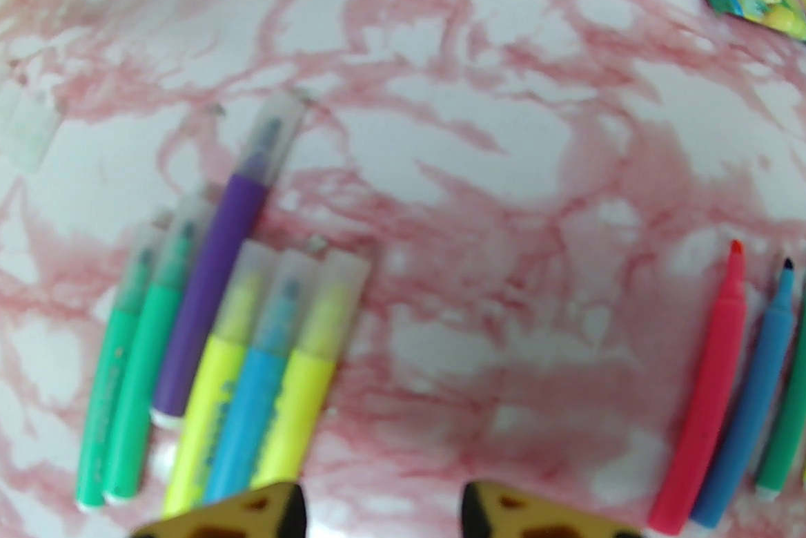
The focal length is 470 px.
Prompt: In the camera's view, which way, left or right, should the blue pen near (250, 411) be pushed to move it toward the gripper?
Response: right

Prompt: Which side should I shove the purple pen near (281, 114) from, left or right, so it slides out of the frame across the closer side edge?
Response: right

